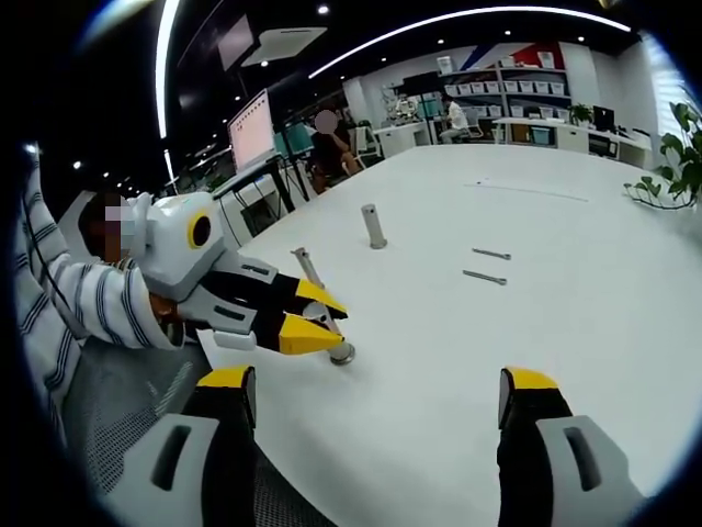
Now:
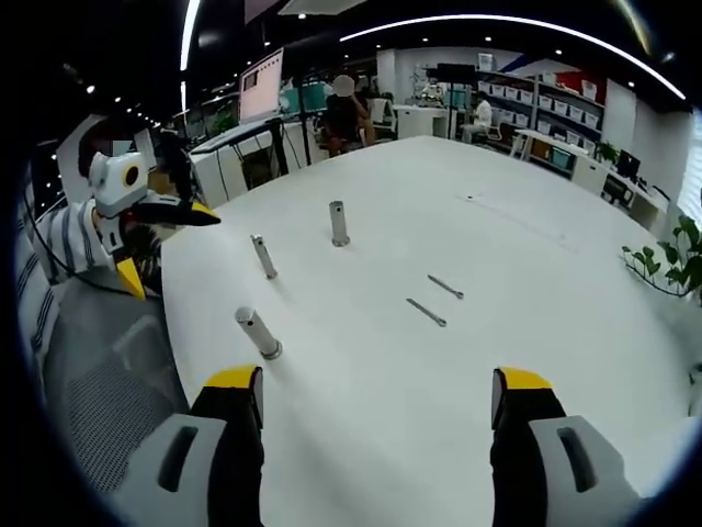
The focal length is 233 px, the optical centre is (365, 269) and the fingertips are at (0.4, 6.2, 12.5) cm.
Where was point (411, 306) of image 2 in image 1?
[469, 276]
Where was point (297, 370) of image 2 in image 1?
[377, 366]
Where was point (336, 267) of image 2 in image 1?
[381, 266]
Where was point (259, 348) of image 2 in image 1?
[330, 355]
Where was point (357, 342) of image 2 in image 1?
[430, 320]
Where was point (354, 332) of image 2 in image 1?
[424, 313]
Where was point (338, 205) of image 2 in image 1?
[371, 208]
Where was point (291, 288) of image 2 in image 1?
[345, 293]
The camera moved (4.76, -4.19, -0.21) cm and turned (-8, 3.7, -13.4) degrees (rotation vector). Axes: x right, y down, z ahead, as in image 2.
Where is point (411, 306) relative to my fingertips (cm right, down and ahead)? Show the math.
In image 1: (469, 276)
Lens distortion: too large to triangulate
Depth by eye ~ 25.3 cm
Right of the camera ~ 5.1 cm
Down from the camera ~ 4.2 cm
From the fingertips = (right, down, depth) - fingertips = (5.1, 4.2, 25.3) - (0.4, 6.2, 12.5) = (4.7, -2.0, 12.8) cm
Between the fingers? no
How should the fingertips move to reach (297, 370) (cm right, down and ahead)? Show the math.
In image 1: (377, 366)
Lens distortion: too large to triangulate
Depth by eye ~ 20.2 cm
Right of the camera ~ -6.5 cm
Down from the camera ~ 9.7 cm
From the fingertips = (right, down, depth) - fingertips = (-6.5, 9.7, 20.2) - (0.4, 6.2, 12.5) = (-6.9, 3.5, 7.7) cm
Between the fingers? no
